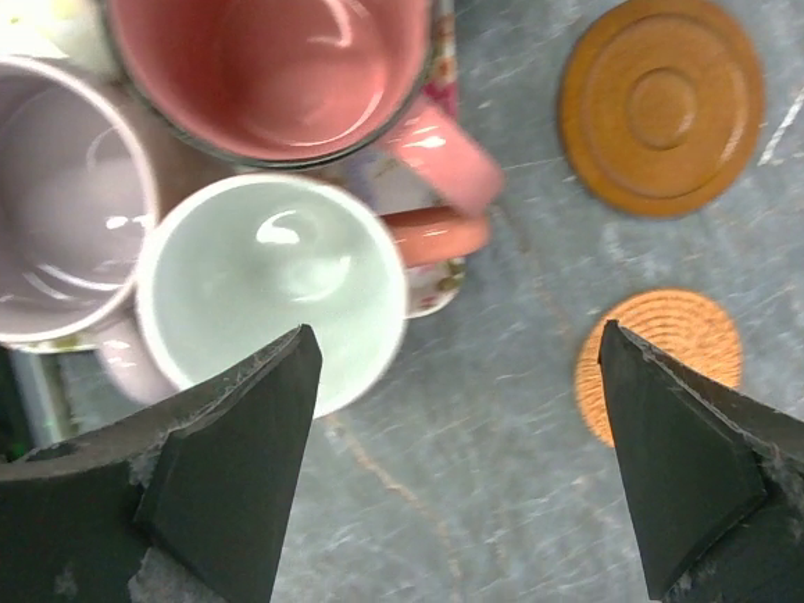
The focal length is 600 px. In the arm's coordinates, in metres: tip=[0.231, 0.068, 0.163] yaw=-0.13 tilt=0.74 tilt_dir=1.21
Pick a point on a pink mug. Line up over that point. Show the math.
Pink mug: at (270, 29)
Going straight down, the gripper lands at: (399, 252)
Error right in the image ≈ -0.055 m
Error up in the image ≈ 0.101 m
Image right, in the arm's axes = (cos(yaw), sin(yaw)) = (cos(-0.13), sin(-0.13)) = (0.992, -0.130)
Image up, in the arm's axes = (-sin(yaw), cos(yaw)) = (0.130, 0.992)
Move = error right × image right + error up × image up = -0.055 × (0.992, -0.130) + 0.101 × (0.130, 0.992) = (-0.041, 0.107) m
New position = tip + move = (0.231, 0.068) + (-0.041, 0.107) = (0.190, 0.175) m
Length of the move = √((-0.041)² + 0.107²) = 0.115 m
Lined up before the move (within 0.02 m)? 0.115 ≥ 0.02, so no
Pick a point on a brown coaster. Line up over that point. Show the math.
Brown coaster: at (661, 95)
Going straight down, the gripper lands at: (399, 252)
Error right in the image ≈ 0.132 m
Error up in the image ≈ 0.077 m
Image right, in the arm's axes = (cos(yaw), sin(yaw)) = (cos(-0.13), sin(-0.13)) = (0.992, -0.130)
Image up, in the arm's axes = (-sin(yaw), cos(yaw)) = (0.130, 0.992)
Move = error right × image right + error up × image up = 0.132 × (0.992, -0.130) + 0.077 × (0.130, 0.992) = (0.141, 0.059) m
New position = tip + move = (0.231, 0.068) + (0.141, 0.059) = (0.372, 0.127) m
Length of the move = √(0.141² + 0.059²) = 0.153 m
Lined up before the move (within 0.02 m)? 0.153 ≥ 0.02, so no
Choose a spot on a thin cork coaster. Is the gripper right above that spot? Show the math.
Thin cork coaster: at (674, 317)
Going straight down, the gripper lands at: (399, 252)
Error right in the image ≈ 0.149 m
Error up in the image ≈ -0.040 m
Image right, in the arm's axes = (cos(yaw), sin(yaw)) = (cos(-0.13), sin(-0.13)) = (0.992, -0.130)
Image up, in the arm's axes = (-sin(yaw), cos(yaw)) = (0.130, 0.992)
Move = error right × image right + error up × image up = 0.149 × (0.992, -0.130) + (-0.040) × (0.130, 0.992) = (0.143, -0.059) m
New position = tip + move = (0.231, 0.068) + (0.143, -0.059) = (0.374, 0.009) m
Length of the move = √(0.143² + (-0.059)²) = 0.155 m
Lined up (within 0.02 m)? 0.155 ≥ 0.02, so no
